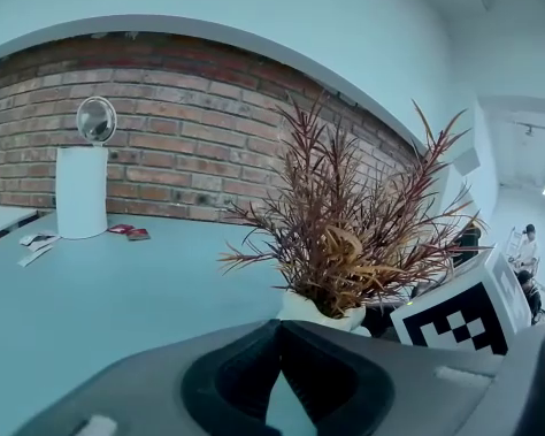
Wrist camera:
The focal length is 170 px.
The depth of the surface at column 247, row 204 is 69 centimetres.
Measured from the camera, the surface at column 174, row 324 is 18 centimetres away.
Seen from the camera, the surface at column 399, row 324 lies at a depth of 9 centimetres.
